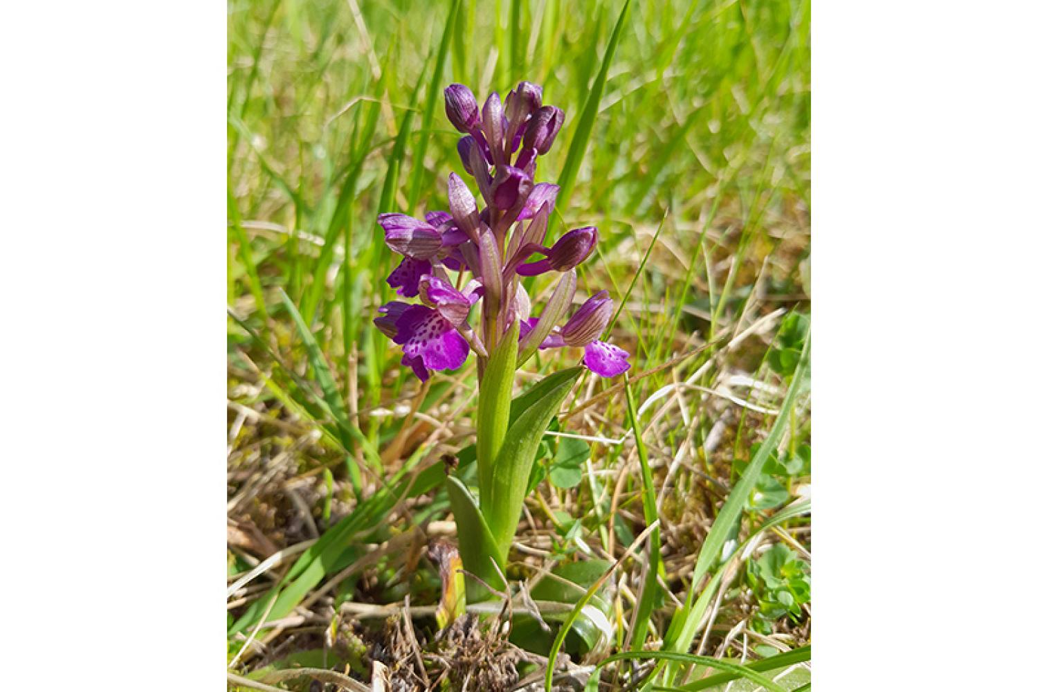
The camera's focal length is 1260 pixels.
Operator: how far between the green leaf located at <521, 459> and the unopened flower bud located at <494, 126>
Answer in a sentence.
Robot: The distance from the green leaf located at <521, 459> to the unopened flower bud located at <494, 126> is 2.4 inches.
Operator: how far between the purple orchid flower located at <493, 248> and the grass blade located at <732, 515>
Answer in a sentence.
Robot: The distance from the purple orchid flower located at <493, 248> to the grass blade located at <732, 515> is 2.8 inches.
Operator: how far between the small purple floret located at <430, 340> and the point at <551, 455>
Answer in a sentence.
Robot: The distance from the small purple floret located at <430, 340> to the point at <551, 455> is 1.9 inches.
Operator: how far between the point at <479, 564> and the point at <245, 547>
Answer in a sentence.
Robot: The distance from the point at <479, 564> to the point at <245, 547> is 2.4 inches.
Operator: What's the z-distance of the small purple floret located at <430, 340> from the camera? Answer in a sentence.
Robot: Measured from the camera, the small purple floret located at <430, 340> is 8.8 inches away.
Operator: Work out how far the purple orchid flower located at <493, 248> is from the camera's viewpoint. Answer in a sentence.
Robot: Looking through the camera, the purple orchid flower located at <493, 248> is about 8.6 inches away.
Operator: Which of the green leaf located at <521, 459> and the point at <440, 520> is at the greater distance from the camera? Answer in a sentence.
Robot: Between the green leaf located at <521, 459> and the point at <440, 520>, the object deeper in the scene is the point at <440, 520>.
